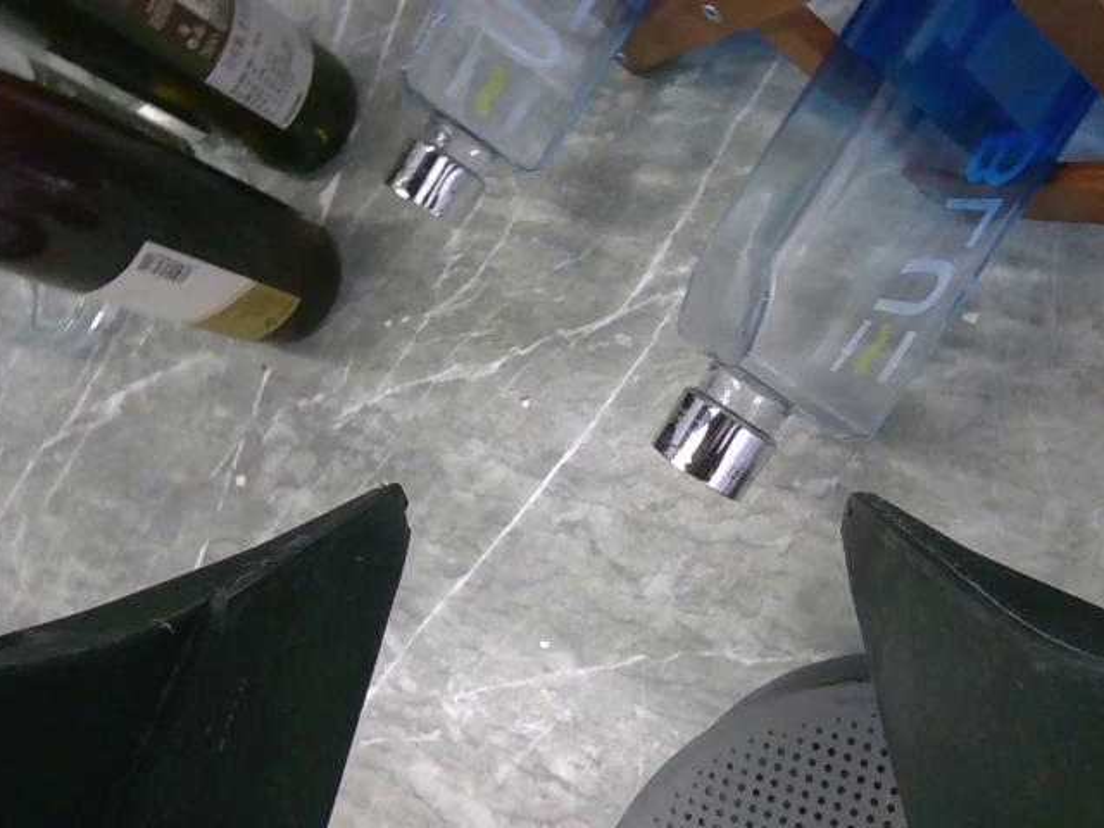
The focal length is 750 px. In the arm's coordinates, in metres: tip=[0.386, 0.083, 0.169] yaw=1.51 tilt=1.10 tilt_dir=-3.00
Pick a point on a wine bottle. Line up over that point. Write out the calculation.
Wine bottle: at (49, 190)
Where the gripper would land: (787, 530)
Offset right in the image ≈ -0.238 m
Offset up in the image ≈ 0.120 m
Image right, in the arm's axes = (cos(yaw), sin(yaw)) = (cos(1.51), sin(1.51)) = (0.061, 0.998)
Image up, in the arm's axes = (-sin(yaw), cos(yaw)) = (-0.998, 0.061)
Move = offset right * image right + offset up * image up = -0.238 * (0.061, 0.998) + 0.120 * (-0.998, 0.061) = (-0.134, -0.230) m
Goal = tip + move = (0.386, 0.083) + (-0.134, -0.230) = (0.252, -0.147) m
Distance to move = sqrt((-0.134)^2 + (-0.230)^2) = 0.266 m
Lined up to begin with (within 0.02 m)? 0.266 >= 0.02, so no
